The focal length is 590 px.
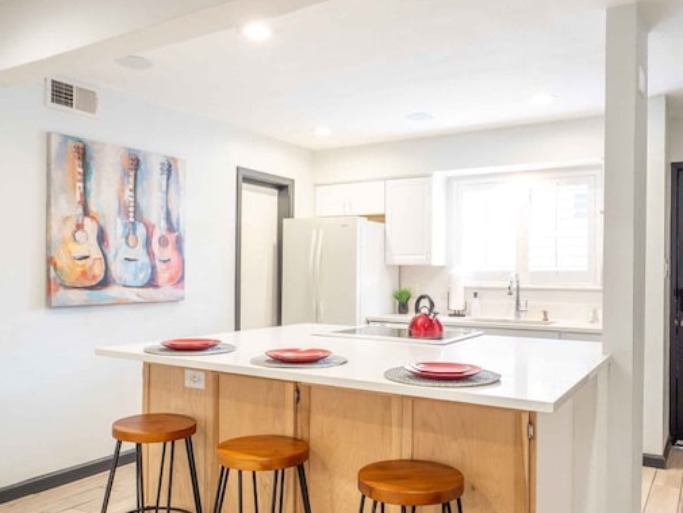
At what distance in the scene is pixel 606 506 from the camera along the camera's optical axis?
2.55m

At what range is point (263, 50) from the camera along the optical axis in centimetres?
320

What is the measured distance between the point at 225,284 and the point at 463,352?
2.48m

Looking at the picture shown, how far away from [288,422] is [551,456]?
1022 mm

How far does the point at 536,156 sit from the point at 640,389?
234cm

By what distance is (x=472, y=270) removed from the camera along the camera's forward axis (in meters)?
5.20

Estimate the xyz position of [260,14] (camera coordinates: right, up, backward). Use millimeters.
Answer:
(-285, 852, -2117)

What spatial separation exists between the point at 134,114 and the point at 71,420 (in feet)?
6.60

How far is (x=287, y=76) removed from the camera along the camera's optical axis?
360 cm

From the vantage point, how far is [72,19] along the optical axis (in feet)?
8.12

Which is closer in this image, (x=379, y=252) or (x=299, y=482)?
(x=299, y=482)

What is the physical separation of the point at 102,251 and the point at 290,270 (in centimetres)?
175

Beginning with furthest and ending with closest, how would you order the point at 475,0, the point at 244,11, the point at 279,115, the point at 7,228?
1. the point at 279,115
2. the point at 7,228
3. the point at 475,0
4. the point at 244,11

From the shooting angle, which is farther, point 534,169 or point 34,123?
point 534,169

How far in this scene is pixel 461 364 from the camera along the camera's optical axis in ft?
7.15

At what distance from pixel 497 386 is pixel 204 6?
163cm

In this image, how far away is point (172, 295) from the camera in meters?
4.21

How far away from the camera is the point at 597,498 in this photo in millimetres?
2474

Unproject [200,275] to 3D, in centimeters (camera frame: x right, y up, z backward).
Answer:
(-106, -14, -448)

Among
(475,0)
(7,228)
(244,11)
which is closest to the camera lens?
(244,11)

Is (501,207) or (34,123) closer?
(34,123)

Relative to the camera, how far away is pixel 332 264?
4930mm

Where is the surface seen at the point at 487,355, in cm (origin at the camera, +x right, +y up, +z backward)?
(66, -44, -262)
